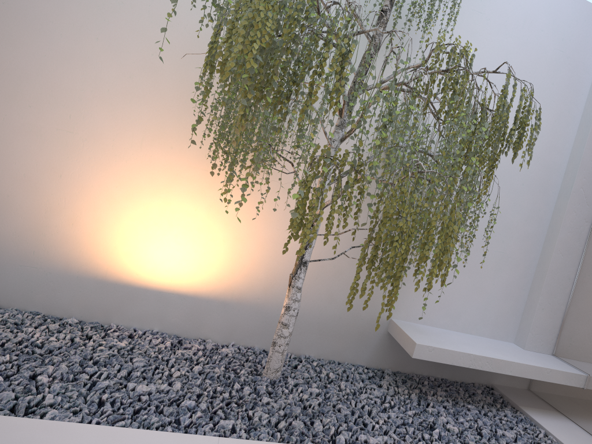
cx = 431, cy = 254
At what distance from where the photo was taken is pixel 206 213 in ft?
11.0

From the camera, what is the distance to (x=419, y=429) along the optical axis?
9.53 feet

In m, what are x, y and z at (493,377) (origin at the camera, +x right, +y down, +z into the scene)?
(0.55, 1.08, 4.27)

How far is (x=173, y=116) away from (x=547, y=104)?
2.84m

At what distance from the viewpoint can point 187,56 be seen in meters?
3.19

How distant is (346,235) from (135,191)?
1419 millimetres

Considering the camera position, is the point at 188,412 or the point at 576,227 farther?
the point at 576,227

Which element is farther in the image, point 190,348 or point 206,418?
point 190,348

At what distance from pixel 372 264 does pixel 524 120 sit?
123 cm

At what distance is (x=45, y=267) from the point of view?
308 cm

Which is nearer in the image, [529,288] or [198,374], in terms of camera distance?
[198,374]

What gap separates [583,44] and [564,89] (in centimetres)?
42

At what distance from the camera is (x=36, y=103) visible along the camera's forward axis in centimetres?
296

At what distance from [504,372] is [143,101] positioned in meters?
3.06

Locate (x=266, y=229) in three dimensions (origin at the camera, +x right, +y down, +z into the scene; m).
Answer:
(-1.20, -0.18, 3.49)

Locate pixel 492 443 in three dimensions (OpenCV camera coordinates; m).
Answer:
(0.39, 1.15, 2.97)

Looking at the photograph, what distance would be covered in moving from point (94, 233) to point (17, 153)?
622 mm

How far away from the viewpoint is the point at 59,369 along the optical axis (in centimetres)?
241

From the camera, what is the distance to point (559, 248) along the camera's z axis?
411 cm

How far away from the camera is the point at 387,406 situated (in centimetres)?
312

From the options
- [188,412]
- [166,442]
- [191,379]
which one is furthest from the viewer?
[191,379]

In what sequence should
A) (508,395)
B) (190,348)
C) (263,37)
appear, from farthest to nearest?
(508,395), (190,348), (263,37)

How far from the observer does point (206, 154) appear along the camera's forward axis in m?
3.30
